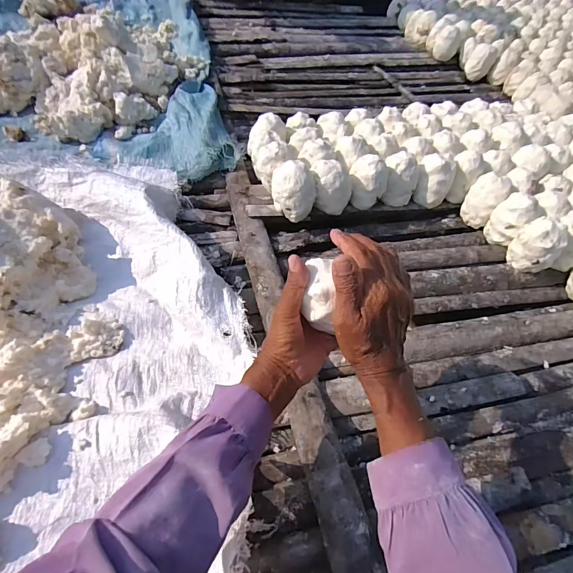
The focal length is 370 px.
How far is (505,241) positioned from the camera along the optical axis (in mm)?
741

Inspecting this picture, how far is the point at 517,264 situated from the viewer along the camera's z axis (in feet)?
2.329

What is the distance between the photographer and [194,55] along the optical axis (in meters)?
1.074

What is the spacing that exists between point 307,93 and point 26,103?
748 mm

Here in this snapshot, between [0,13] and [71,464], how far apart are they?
145.0cm

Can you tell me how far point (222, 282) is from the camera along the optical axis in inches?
24.20

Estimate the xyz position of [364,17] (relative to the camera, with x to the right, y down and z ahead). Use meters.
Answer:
(0.292, -1.012, 1.385)

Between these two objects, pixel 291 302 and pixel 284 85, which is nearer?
pixel 291 302

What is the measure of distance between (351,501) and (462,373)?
0.302 m

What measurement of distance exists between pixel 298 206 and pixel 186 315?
298 millimetres

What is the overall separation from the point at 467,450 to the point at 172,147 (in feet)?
2.737

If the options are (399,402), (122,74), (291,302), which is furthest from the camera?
(122,74)

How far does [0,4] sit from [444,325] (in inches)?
64.48

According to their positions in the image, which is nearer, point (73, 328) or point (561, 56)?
point (73, 328)

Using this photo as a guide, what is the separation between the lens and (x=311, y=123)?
0.870 m

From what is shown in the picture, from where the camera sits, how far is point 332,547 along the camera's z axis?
0.402m

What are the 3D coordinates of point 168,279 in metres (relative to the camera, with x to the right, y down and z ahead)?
(-0.202, -0.013, 0.628)

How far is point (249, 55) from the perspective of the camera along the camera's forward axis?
115.2 centimetres

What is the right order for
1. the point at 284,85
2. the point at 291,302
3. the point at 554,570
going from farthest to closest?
the point at 284,85 > the point at 554,570 > the point at 291,302

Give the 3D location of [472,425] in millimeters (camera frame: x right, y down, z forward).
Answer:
(270, 201, 532)

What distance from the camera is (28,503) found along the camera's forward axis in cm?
45.1

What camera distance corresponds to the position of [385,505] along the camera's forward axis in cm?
32.4
